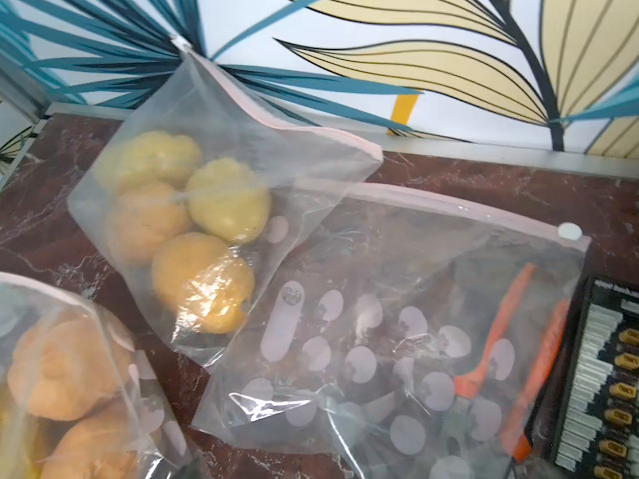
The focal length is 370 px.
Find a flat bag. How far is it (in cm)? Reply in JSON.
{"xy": [387, 315], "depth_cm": 30.2}
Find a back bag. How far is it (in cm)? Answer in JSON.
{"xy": [290, 170], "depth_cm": 31.5}
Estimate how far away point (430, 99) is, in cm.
34.9
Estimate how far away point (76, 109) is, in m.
0.500
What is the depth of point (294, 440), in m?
0.279
